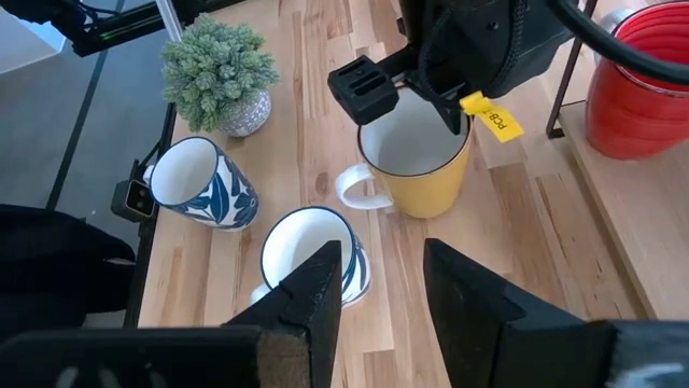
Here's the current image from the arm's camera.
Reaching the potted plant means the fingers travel 6.8 inches to the left, 1.8 inches up and 13.8 inches forward.
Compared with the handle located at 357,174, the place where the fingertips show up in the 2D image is lower.
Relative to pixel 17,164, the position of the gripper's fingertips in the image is lower.
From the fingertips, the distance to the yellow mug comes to 9.0 inches.
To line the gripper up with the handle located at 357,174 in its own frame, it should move 0.2 inches to the left and 1.4 inches down.
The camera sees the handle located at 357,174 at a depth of 12.2 inches.
